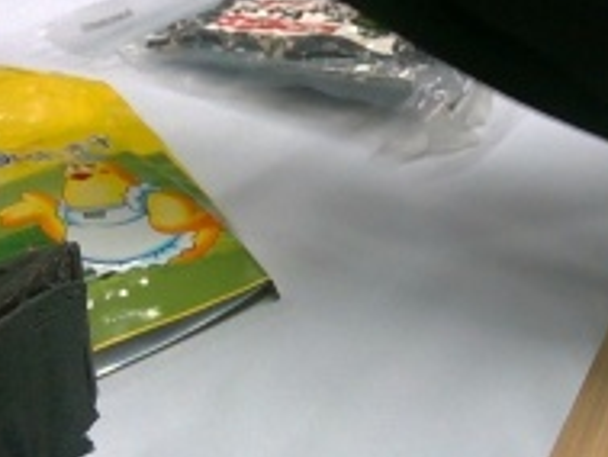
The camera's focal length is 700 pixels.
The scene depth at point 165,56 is 0.406 m.
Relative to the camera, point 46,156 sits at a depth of 0.292 m.
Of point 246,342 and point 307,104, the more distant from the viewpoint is point 307,104.
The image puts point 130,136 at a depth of 0.319 m.
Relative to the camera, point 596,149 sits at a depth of 0.356 m.
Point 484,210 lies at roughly 0.306 m from the camera.
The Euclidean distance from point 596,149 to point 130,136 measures 0.233 m.
